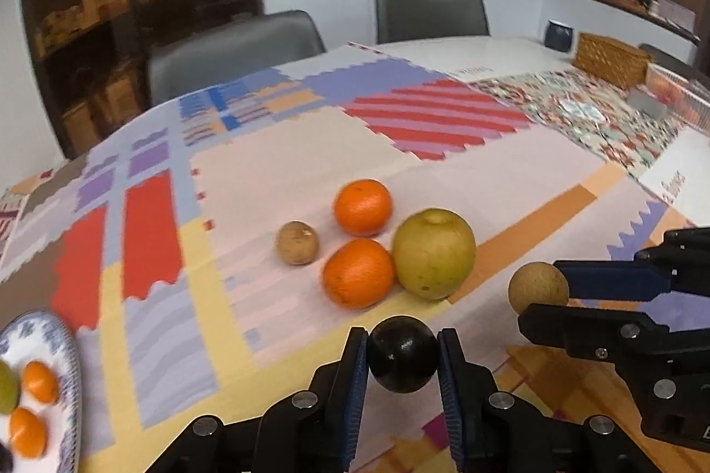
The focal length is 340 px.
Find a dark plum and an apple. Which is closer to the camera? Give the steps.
Dark plum: pixel (404, 361), depth ≈ 11.2 cm
Apple: pixel (434, 254), depth ≈ 16.7 cm
Comparison: 11.2 < 16.7
Closer to the camera: dark plum
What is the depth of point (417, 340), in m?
0.116
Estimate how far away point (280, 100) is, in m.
0.403
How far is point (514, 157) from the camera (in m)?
0.309
